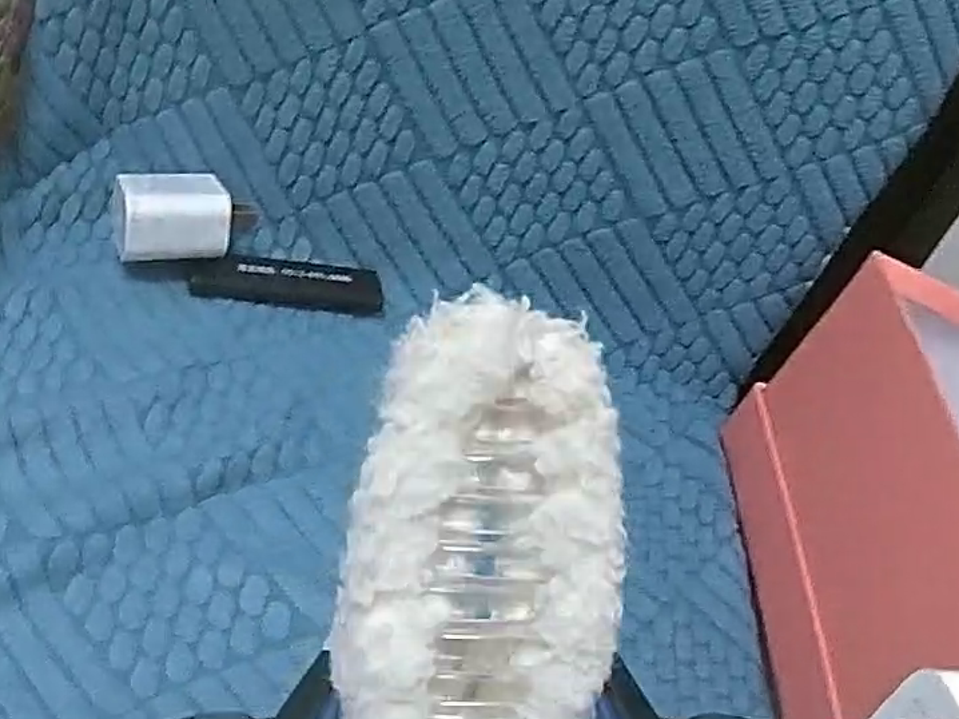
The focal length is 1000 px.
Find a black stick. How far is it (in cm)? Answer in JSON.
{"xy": [286, 283], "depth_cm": 40.9}
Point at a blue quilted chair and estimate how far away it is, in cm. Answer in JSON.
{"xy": [473, 7], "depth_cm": 36.4}
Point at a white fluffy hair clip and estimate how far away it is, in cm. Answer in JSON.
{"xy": [480, 568], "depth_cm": 12.6}
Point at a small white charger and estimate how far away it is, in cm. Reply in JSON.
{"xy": [172, 217], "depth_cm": 37.4}
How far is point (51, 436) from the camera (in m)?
0.319
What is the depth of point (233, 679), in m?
0.292
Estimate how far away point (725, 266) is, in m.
0.432
